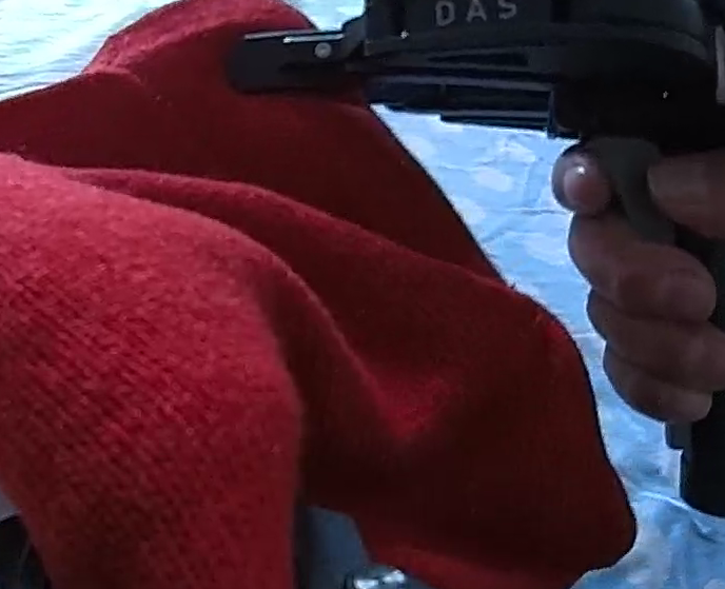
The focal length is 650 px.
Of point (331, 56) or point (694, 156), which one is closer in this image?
point (694, 156)

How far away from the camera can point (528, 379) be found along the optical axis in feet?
0.472

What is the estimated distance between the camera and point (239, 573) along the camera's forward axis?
0.069 m

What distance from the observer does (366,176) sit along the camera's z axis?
0.607 ft

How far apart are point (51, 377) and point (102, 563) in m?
0.024

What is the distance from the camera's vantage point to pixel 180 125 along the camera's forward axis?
7.08 inches

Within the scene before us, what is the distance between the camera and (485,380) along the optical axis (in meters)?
0.140

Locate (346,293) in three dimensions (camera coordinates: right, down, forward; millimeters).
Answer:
(-4, 0, 143)

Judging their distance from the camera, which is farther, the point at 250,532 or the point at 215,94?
the point at 215,94

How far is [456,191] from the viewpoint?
38.6 cm

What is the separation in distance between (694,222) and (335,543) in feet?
0.374

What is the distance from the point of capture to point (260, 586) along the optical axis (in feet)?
0.229

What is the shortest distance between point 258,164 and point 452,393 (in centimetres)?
8.6

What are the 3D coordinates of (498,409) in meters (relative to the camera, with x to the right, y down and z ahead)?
(0.031, 0.025, 0.139)

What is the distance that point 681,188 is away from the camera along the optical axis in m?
0.141

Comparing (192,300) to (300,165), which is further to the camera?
(300,165)

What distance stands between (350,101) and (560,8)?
82 millimetres
